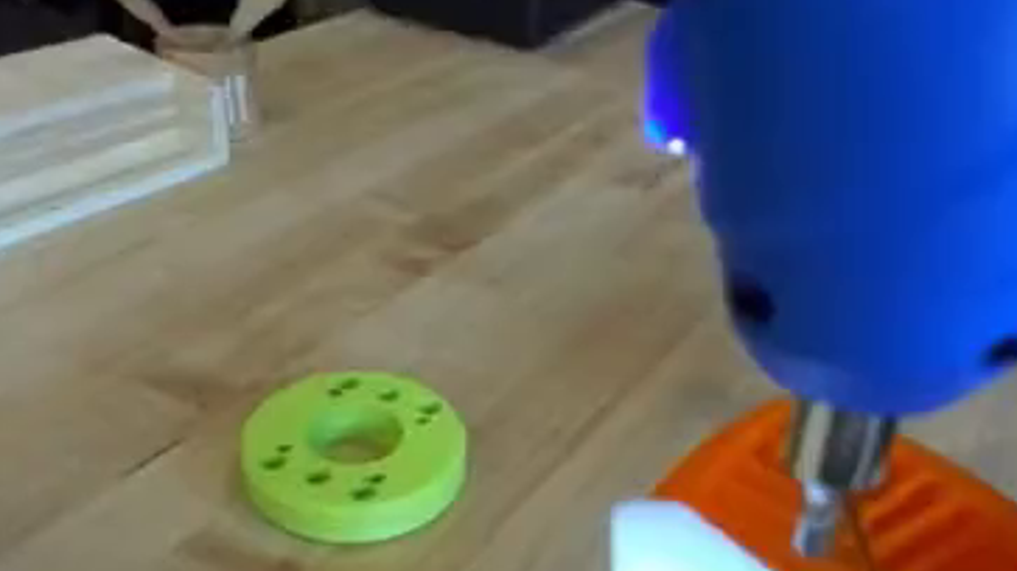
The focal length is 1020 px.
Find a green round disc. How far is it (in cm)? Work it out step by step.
Pixel: (351, 435)
Edge pixels: (242, 457), (466, 457)
Span in the image = 466 − 242 = 224 px
True span ≈ 8.6 cm
Depth = focal length × true span ÷ span in the image = 1020 × 8.6 ÷ 224 = 39.2 cm
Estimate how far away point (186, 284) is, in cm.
52.2
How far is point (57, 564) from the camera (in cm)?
36.6
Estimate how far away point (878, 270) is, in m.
0.085
